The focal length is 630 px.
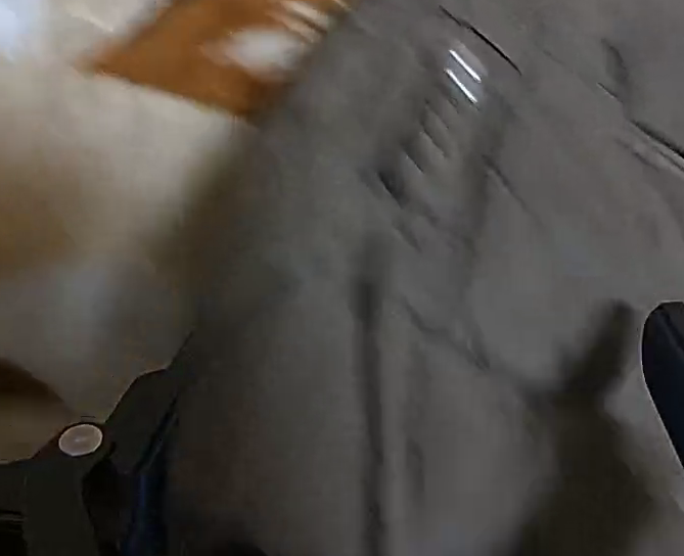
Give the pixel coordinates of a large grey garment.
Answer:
(560,198)

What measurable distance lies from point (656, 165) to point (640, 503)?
100 millimetres

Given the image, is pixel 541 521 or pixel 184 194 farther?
pixel 184 194

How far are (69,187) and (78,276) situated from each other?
0.019 m

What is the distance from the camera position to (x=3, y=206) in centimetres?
11.9

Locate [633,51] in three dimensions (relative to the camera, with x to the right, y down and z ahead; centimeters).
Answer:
(9.5, -7.2, 18.0)

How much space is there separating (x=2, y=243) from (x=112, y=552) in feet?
0.241

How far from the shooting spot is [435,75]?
0.447 ft

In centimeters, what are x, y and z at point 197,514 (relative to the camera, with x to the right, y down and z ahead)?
(-2.4, 3.8, 9.4)

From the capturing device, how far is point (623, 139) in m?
0.157

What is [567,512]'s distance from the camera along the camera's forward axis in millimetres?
107

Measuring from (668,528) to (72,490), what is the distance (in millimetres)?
102

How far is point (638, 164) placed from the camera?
0.155 m

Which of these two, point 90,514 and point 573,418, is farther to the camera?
point 573,418

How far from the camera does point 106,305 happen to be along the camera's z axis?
0.122m

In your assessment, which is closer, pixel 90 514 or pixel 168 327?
pixel 90 514

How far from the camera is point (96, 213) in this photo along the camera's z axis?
0.411 ft

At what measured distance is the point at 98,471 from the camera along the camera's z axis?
7.8 centimetres
